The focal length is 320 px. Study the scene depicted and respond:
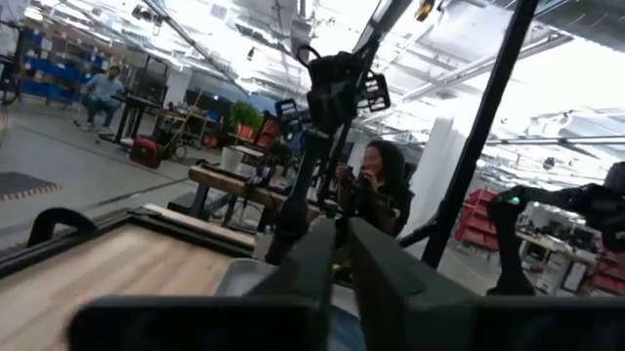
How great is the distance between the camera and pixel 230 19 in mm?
4887

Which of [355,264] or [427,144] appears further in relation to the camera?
[427,144]

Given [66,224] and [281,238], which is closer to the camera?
[66,224]

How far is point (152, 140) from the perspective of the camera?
4.982 metres

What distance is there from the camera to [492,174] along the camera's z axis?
5.113 meters

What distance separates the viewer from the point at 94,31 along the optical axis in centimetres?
505.0

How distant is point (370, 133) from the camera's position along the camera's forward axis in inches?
208.90

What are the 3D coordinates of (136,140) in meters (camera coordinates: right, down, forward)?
(-2.744, -0.571, 4.821)

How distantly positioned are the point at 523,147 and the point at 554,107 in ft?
2.330

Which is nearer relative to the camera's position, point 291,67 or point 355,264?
point 355,264

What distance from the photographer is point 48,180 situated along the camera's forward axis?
3.072 m

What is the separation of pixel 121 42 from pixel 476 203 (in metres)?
6.418

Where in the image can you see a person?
[376,190]

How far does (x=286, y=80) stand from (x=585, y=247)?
212.95 inches

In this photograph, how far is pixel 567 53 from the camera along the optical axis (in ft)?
10.663

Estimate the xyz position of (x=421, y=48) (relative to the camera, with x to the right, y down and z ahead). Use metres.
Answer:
(1.412, -1.726, 4.179)

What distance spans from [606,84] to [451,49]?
174.3cm

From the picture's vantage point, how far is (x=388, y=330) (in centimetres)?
6.9
